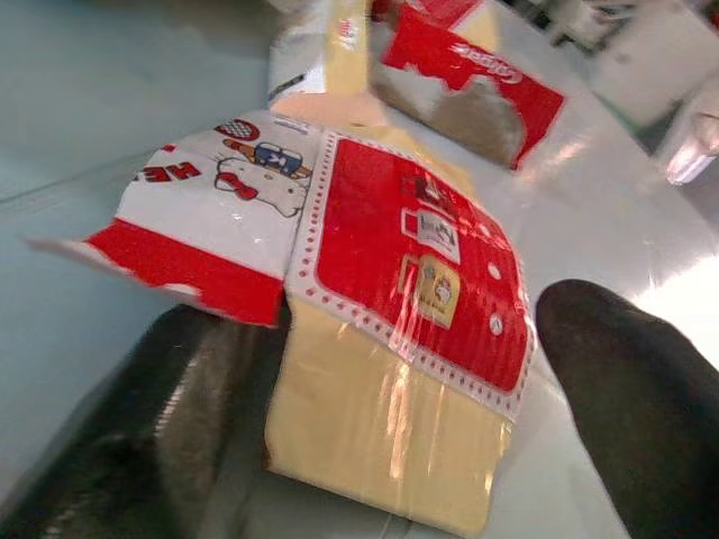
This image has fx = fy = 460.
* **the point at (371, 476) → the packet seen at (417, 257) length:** 46 mm
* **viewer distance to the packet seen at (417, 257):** 101 mm
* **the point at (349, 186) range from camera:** 113 mm
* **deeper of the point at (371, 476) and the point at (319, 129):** the point at (319, 129)
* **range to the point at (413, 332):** 99 mm
